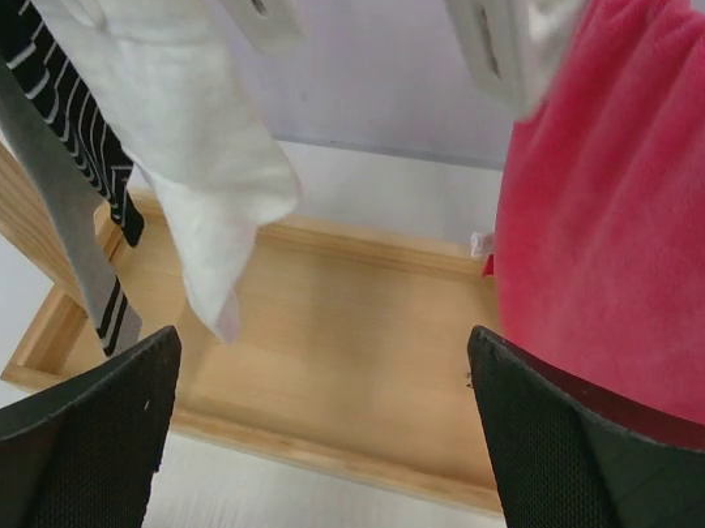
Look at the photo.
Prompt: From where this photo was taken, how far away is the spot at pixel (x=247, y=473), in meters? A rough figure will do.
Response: ~0.46 meters

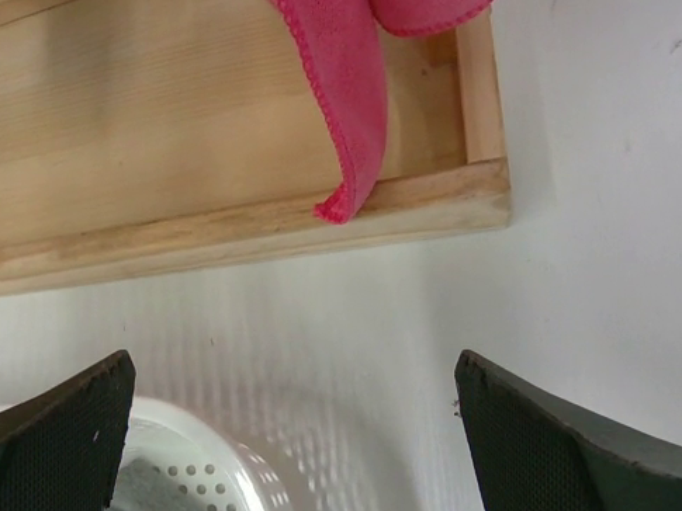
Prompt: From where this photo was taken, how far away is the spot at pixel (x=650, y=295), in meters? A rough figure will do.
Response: ~0.26 meters

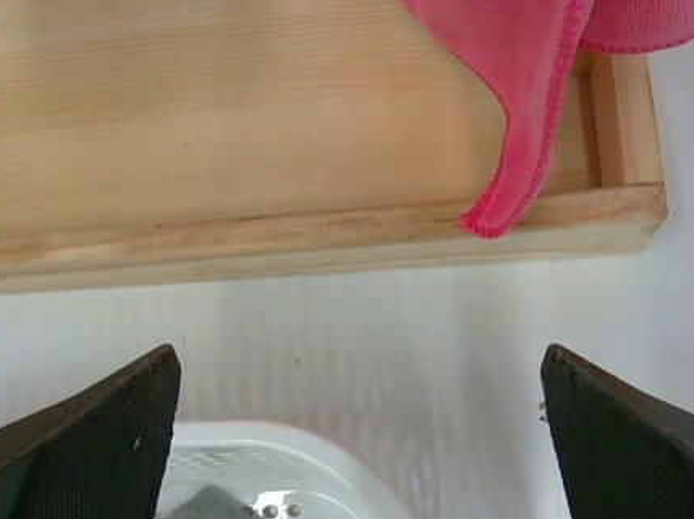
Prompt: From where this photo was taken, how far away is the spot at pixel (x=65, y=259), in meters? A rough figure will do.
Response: ~0.31 meters

